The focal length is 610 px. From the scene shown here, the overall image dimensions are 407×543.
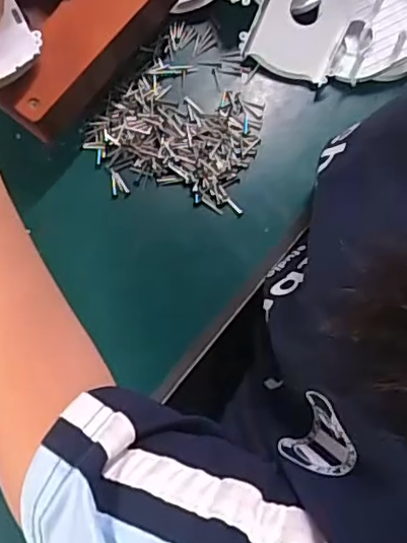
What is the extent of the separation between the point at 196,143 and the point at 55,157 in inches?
4.19

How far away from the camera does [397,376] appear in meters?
0.235

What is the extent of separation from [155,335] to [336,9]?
0.887 feet

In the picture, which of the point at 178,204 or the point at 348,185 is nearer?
the point at 348,185

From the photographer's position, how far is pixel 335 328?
27.1 cm

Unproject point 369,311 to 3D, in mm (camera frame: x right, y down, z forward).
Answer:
(70, 16, 263)

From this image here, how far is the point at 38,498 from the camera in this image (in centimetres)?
28.8

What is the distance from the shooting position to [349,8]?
0.439 m

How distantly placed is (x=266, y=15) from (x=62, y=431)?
1.026 ft

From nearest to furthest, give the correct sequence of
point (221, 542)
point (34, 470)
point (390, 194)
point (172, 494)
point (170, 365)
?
point (221, 542), point (172, 494), point (34, 470), point (390, 194), point (170, 365)

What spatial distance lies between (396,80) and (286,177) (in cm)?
11.6

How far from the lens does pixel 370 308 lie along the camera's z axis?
263 millimetres

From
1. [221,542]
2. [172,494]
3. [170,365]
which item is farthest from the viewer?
[170,365]

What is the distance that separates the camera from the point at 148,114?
0.453 m

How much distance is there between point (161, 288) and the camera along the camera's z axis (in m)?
0.441

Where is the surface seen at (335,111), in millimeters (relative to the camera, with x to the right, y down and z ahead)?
(99, -120, 452)

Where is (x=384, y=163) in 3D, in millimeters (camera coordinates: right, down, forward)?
(97, -58, 327)

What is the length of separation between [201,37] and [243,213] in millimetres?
146

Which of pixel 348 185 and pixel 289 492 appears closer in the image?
pixel 289 492

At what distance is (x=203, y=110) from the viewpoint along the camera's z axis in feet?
1.498

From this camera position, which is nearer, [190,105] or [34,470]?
[34,470]

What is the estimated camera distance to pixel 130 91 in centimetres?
45.4

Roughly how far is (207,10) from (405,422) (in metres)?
0.352
